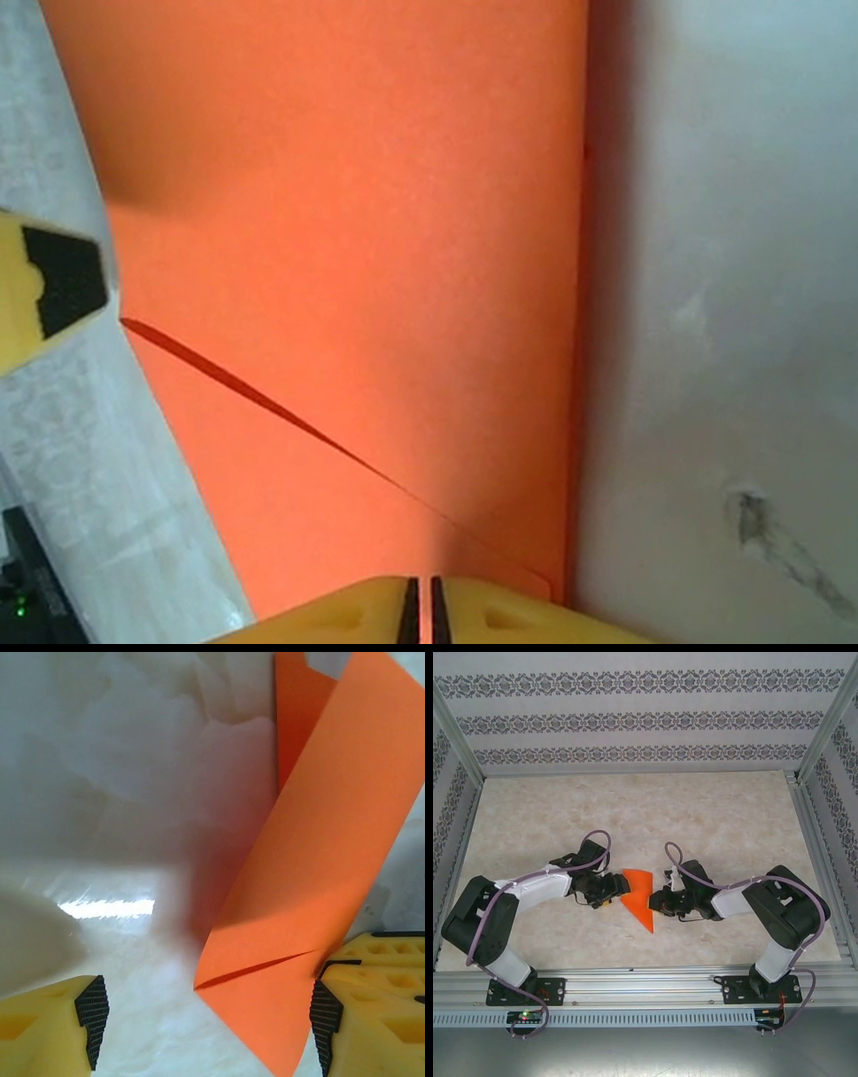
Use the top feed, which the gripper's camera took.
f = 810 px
<question>What is the distance between the camera and the spot at (797, 70)? Reply in plain English.</question>
<answer>Looks like 2.2 in.</answer>
<question>Give the depth of the paper seen at (361, 158) relative to the camera. Reply in plain English.</question>
<answer>Around 3.7 in.</answer>
<question>Less than 7 in from the camera: is that where the spot at (445, 280) is?</question>
<answer>Yep.</answer>
<question>What is the depth value of the spot at (490, 406)? Reply in plain English.</question>
<answer>It's 3.4 in away.</answer>
<question>I want to know how far the spot at (271, 312) is from the camera. Reply in plain English.</question>
<answer>Close to 4.9 in.</answer>
<question>the depth at the spot at (6, 370)? Reply in plain English.</question>
<answer>About 6.5 in.</answer>
